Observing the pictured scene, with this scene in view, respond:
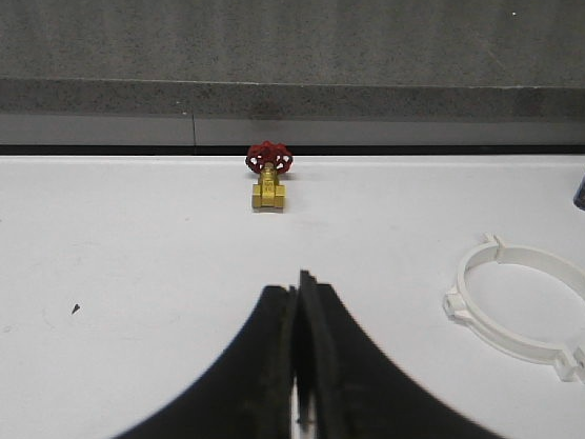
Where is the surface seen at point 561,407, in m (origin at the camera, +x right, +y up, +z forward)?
(0.197, -0.138, 0.386)

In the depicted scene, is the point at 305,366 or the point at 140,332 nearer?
the point at 305,366

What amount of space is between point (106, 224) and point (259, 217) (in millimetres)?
151

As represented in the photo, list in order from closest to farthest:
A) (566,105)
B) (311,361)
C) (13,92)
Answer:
(311,361) → (13,92) → (566,105)

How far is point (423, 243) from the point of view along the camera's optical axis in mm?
516

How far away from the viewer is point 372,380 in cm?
7.8

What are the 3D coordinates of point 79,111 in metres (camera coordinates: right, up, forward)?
(-0.238, 0.121, 0.577)

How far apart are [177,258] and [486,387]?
284mm

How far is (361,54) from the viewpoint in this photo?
25.05 inches

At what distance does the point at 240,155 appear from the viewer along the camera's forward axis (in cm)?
62.2

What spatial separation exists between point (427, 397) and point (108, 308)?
40.5cm

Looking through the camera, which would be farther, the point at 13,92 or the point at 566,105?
the point at 566,105

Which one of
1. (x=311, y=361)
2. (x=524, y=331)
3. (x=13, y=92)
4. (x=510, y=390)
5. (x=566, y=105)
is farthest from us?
(x=566, y=105)

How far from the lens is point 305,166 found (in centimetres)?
60.6

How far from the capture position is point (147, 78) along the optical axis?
0.558 meters

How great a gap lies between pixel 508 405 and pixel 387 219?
21.5 centimetres

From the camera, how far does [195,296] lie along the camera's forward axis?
1.481 feet

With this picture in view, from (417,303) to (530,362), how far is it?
9.7 cm

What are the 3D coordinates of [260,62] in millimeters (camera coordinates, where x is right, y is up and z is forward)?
(-38, 185, 603)

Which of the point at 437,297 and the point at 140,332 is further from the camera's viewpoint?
the point at 437,297

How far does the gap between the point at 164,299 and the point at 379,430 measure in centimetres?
40.4

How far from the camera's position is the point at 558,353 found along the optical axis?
407mm

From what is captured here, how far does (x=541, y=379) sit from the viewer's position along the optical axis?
403mm
